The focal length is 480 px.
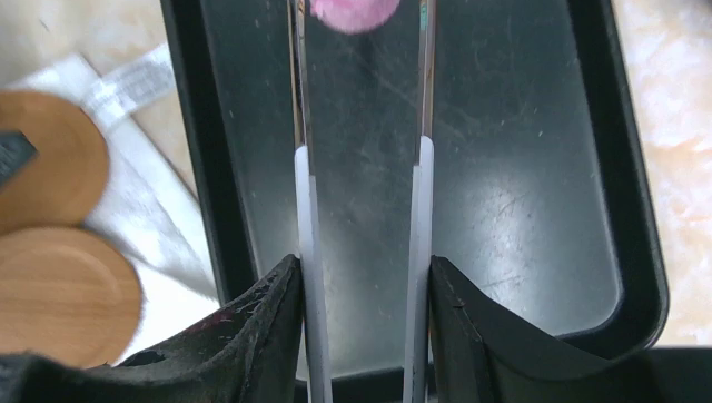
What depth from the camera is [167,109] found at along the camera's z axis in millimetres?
295

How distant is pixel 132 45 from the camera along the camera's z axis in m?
0.296

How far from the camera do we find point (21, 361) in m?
0.035

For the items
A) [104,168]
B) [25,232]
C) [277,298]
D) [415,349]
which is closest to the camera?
[277,298]

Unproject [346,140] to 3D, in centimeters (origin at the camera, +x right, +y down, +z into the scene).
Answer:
(-0.5, -3.6, 28.6)

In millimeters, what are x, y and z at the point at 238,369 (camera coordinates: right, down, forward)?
(-17, 24, 71)

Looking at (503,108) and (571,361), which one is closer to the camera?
(571,361)

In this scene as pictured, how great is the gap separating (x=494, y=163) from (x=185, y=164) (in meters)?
0.185

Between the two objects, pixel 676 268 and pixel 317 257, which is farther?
pixel 676 268

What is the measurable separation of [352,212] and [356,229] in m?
0.011

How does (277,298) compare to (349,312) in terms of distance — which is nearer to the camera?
(277,298)

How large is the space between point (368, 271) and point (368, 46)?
0.133 metres

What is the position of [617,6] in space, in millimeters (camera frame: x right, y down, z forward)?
(154, -115, 271)

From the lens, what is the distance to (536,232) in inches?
10.90

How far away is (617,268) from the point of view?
0.892ft

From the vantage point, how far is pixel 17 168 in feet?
0.639

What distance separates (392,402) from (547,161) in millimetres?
163

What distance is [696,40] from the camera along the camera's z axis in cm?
26.7

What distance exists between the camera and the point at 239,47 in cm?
29.0

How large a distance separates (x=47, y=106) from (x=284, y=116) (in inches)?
5.35

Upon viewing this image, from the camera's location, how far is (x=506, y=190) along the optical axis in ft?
0.912

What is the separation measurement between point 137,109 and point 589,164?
271 millimetres

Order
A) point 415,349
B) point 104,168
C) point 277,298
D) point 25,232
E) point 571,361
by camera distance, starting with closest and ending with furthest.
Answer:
point 571,361, point 277,298, point 415,349, point 25,232, point 104,168
